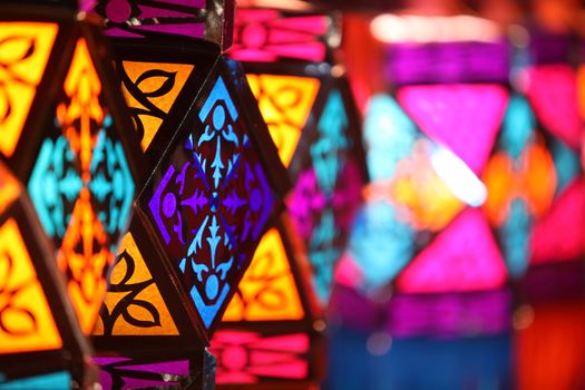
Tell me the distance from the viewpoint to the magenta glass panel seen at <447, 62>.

111.7 centimetres

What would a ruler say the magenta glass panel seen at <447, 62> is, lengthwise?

10.5 centimetres

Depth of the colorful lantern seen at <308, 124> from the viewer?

74.2 centimetres

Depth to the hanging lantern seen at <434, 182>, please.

114.0 centimetres

